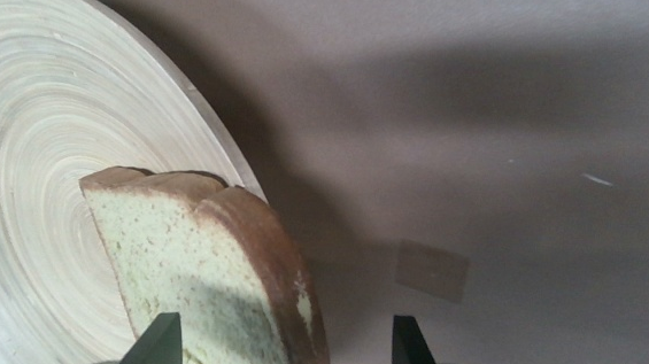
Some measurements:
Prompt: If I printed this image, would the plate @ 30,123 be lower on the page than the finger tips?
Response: No.

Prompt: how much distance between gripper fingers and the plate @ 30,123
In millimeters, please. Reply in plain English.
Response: Measured from the fingertips, the plate @ 30,123 is 199 mm away.

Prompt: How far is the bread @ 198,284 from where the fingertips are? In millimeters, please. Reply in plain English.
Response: The straight-line distance between the gripper tips and the bread @ 198,284 is 40 mm.

